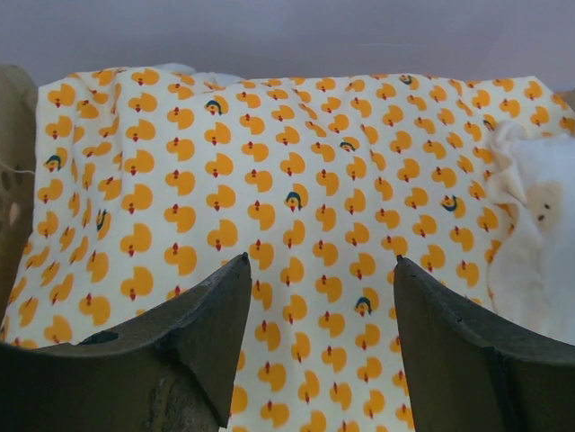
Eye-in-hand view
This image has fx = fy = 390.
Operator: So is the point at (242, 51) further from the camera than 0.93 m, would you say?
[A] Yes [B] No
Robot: B
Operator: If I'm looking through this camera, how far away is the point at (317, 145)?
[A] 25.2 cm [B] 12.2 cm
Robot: A
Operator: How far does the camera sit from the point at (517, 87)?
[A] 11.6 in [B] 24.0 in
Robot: A
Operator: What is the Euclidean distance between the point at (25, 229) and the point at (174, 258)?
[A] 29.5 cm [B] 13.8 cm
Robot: B
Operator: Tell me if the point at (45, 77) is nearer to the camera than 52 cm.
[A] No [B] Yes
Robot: B
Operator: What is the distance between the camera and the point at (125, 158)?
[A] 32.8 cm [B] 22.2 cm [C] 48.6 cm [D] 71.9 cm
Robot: B
